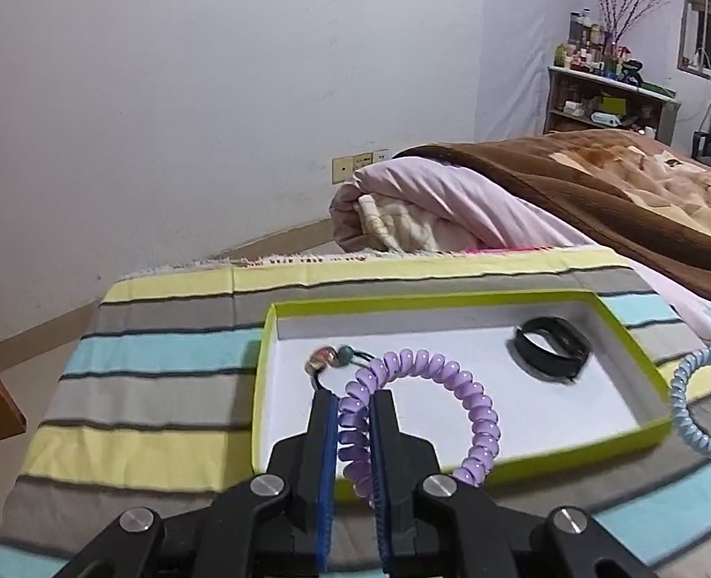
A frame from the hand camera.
- nearer the camera, pixel <177, 130> or pixel <609, 130>: pixel <177, 130>
- depth at pixel <415, 505>: 76 mm
- spatial distance pixel <357, 150> to pixel <415, 505>: 1521 mm
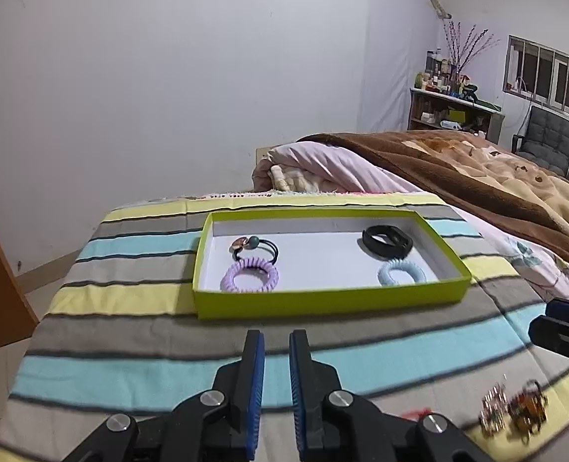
- nearer the camera, pixel <159, 177> or pixel <105, 375>: pixel <105, 375>
- depth at pixel <68, 328>: 232 mm
- spatial distance pixel <279, 194> to pixel <471, 39>: 2715 mm
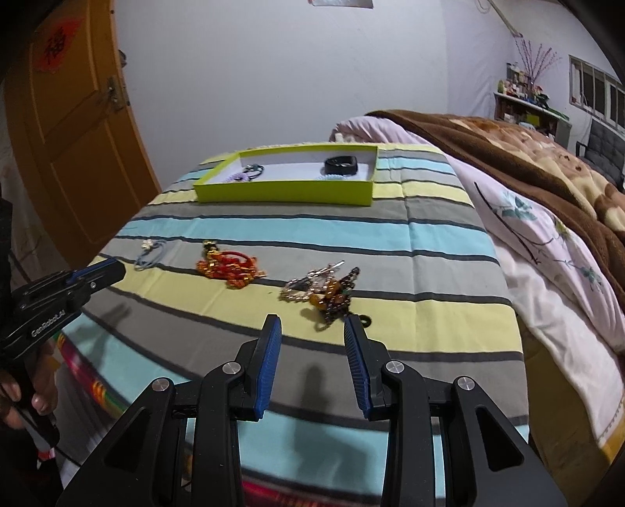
- nearer the camera, pixel <138, 337> or pixel <491, 374>: pixel <491, 374>
- depth at pixel <292, 446>: 112 mm
- spatial distance pixel <236, 112> to pixel <491, 374>: 1474 mm
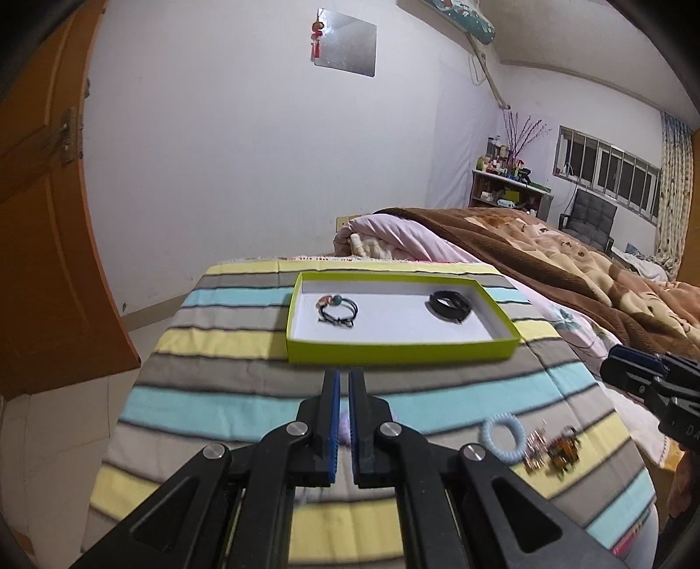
- nearer the camera, pixel <467, 464> or pixel <199, 283>: pixel <467, 464>
- depth at pixel <389, 181>: 1605 mm
- spatial distance pixel <389, 181> to pixel <173, 459>: 1769 mm
